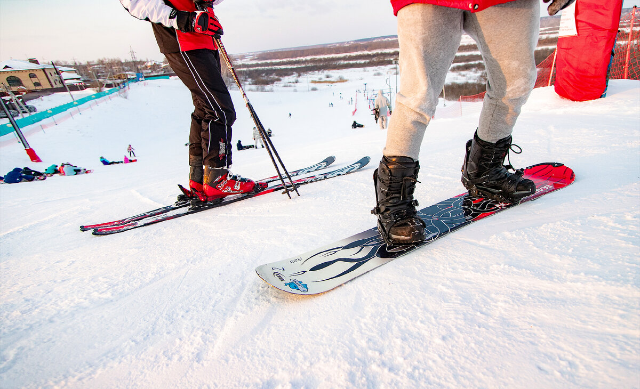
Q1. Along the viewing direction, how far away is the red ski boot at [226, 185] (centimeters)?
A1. About 195.0 centimeters

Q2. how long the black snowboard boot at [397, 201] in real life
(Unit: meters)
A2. About 0.290 meters

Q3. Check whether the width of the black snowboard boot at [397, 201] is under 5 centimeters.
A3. Nope

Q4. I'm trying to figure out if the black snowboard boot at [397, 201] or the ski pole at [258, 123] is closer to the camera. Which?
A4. The black snowboard boot

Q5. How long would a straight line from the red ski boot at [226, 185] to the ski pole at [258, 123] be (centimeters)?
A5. About 38.0 centimeters

